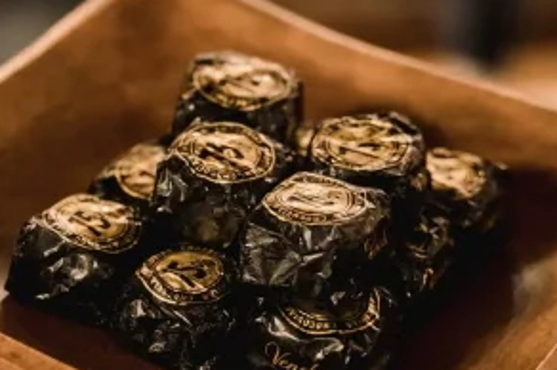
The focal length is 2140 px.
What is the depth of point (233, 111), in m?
0.536
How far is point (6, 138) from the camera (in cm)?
53.9
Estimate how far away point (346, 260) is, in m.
0.499
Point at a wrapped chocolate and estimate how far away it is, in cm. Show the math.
Pixel: (323, 346)
Endpoints: (247, 349), (390, 344)
Span in pixels = sqrt((390 - 247)**2 + (349 - 344)**2) = 143 px
Actual span ~ 3.2 cm
Depth = focal length * actual span / span in pixels = 2140 * 3.2 / 143 = 47.9 cm
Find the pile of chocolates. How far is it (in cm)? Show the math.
Pixel: (262, 235)
Endpoints: (10, 266), (498, 212)
Span in pixels = sqrt((498 - 10)**2 + (266 - 212)**2) = 491 px
Actual span ~ 11.7 cm
Depth = focal length * actual span / span in pixels = 2140 * 11.7 / 491 = 51.0 cm
